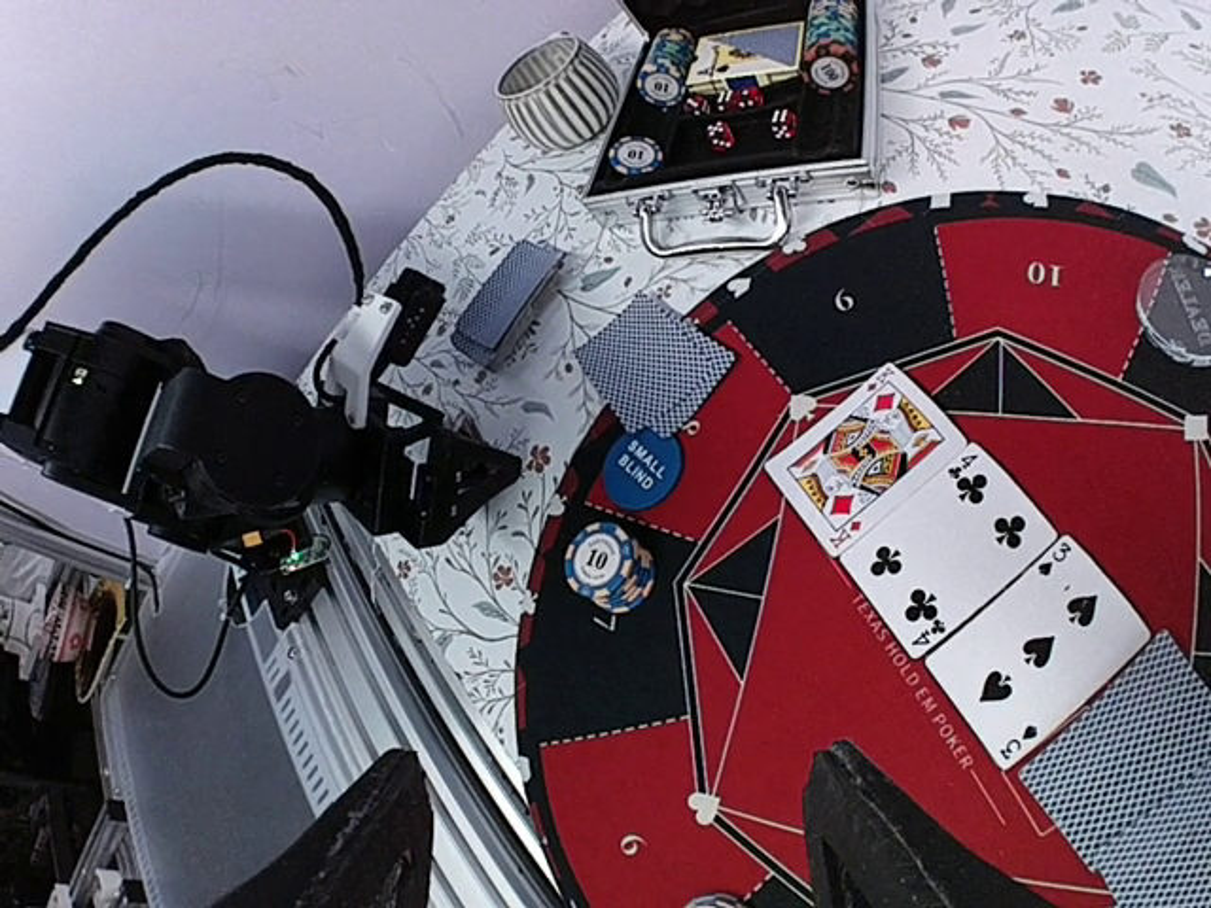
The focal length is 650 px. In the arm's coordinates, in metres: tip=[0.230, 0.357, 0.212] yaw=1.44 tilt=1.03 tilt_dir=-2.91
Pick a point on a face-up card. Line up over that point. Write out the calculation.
Face-up card: pixel (1062, 632)
Going straight down, the gripper lands at: (848, 753)
Error right in the image ≈ 0.100 m
Error up in the image ≈ 0.033 m
Image right, in the arm's axes = (cos(yaw), sin(yaw)) = (cos(1.44), sin(1.44)) = (0.130, 0.991)
Image up, in the arm's axes = (-sin(yaw), cos(yaw)) = (-0.991, 0.130)
Move = error right · image right + error up · image up = 0.100 · (0.130, 0.991) + 0.033 · (-0.991, 0.130) = (-0.020, 0.103) m
Goal = tip + move = (0.230, 0.357) + (-0.020, 0.103) = (0.210, 0.460) m
Distance to move = √((-0.020)² + 0.103²) = 0.105 m
Already lined up (within 0.02 m)? 0.105 ≥ 0.02, so no
